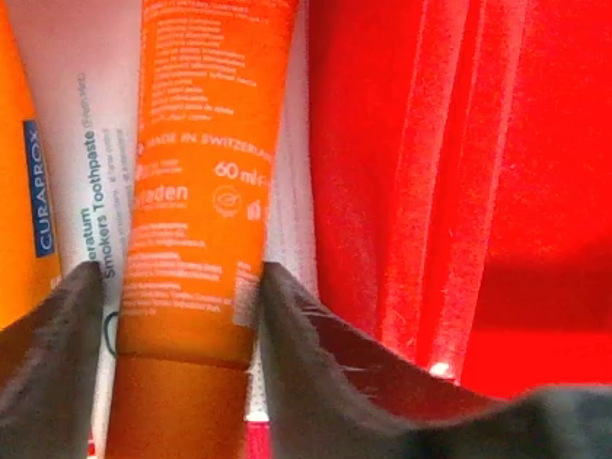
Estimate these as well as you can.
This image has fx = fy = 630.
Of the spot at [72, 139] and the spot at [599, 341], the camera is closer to the spot at [72, 139].
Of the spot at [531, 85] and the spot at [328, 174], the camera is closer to the spot at [328, 174].
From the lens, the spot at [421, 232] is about 13.5 centimeters away.
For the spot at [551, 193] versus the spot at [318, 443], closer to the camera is the spot at [318, 443].
